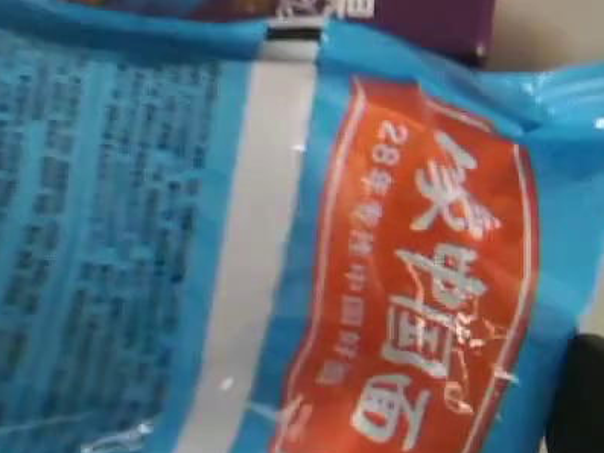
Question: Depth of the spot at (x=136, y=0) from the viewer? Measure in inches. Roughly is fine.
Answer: around 6 inches

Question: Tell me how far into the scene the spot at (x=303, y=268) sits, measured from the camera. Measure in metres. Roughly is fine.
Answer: around 0.11 metres

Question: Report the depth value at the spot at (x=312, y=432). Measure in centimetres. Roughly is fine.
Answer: around 11 centimetres

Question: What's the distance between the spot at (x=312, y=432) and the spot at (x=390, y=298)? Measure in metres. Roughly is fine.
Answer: around 0.02 metres

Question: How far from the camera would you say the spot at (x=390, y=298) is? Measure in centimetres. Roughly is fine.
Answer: around 11 centimetres

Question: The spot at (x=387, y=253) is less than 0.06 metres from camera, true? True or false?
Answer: false

